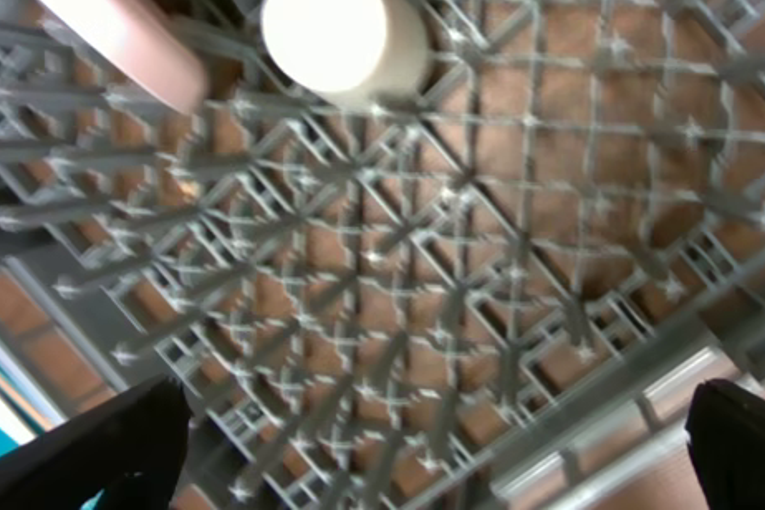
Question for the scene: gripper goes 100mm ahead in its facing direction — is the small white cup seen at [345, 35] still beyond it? Yep
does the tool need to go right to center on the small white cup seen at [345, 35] Nope
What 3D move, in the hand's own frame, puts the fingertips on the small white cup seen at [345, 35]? Left by 43mm / up by 42mm / forward by 180mm
